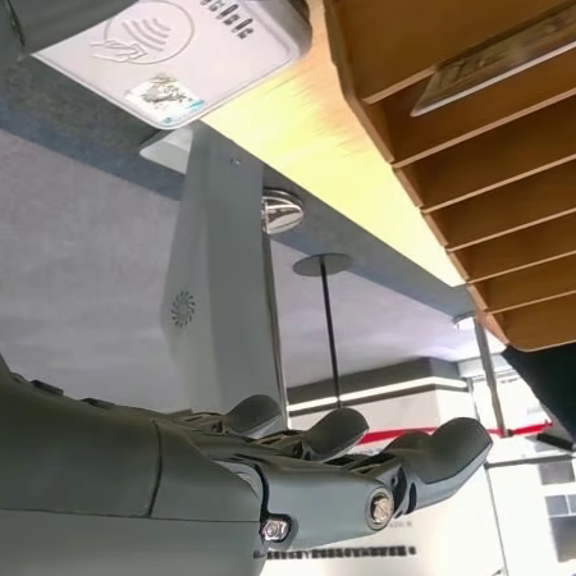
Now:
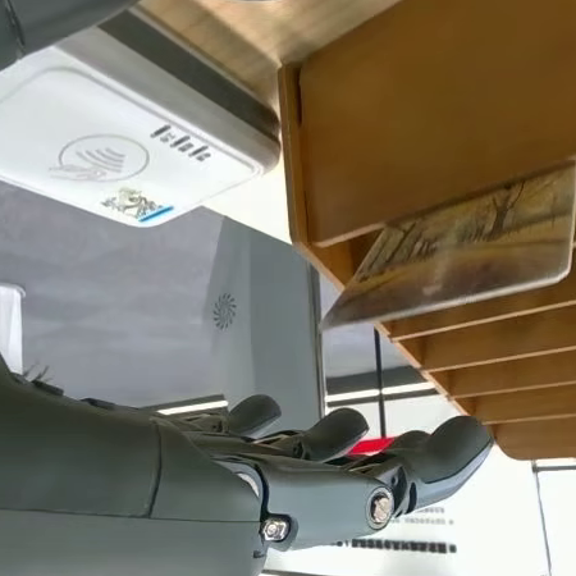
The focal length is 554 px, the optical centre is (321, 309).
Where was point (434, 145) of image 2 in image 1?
out of view
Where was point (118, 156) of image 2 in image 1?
[163, 30]
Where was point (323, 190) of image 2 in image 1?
[368, 50]
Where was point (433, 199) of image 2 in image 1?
[482, 36]
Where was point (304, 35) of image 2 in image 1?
out of view
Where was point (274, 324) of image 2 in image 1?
[234, 321]
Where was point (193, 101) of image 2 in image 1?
out of view
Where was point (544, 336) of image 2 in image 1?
[564, 196]
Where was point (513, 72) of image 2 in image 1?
out of view
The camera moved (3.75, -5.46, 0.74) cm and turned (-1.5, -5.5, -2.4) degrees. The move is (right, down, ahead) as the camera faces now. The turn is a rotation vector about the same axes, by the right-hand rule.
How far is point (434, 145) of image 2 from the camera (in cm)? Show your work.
In image 1: out of view, so can't triangulate
Depth ≈ 15.4 cm
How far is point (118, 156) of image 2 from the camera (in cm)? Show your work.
In image 1: (163, 30)
Lens distortion: small
With the camera's turn undone = (163, 30) rotated by (1.5, 5.5, 2.4) degrees = (229, 13)
Parallax in y = 13 - 156 = -143 px
Pixels from centre = 13 - 309 = -296 px
Depth = (focal length · move down - pixels from centre · move ahead) / parallax = (554 · (-5.46) - (-296) · 0.74) / (-143) = (-3024.84 - (-219.04)) / (-143) = -2805.8 / (-143) = 19.6 cm
